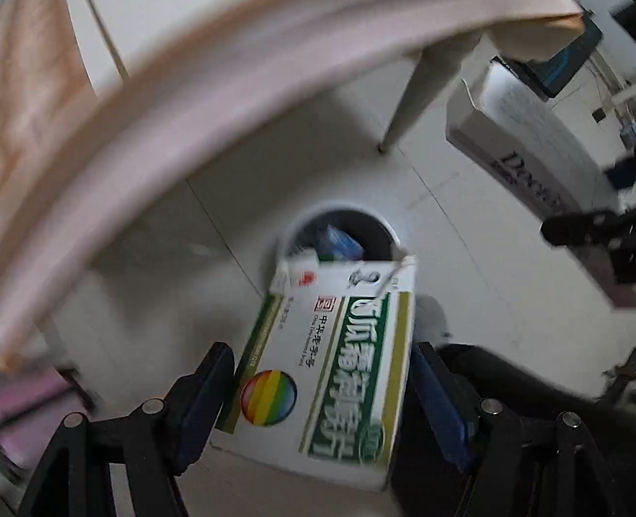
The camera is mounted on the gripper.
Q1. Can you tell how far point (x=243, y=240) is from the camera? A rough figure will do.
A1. It's roughly 544 mm from the lens.

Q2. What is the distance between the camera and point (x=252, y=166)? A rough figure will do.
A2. Looks like 552 mm.

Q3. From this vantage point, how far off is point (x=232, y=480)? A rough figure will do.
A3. It's 506 mm away.

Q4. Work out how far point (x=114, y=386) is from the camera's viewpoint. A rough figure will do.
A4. Point (x=114, y=386) sits about 511 mm away.

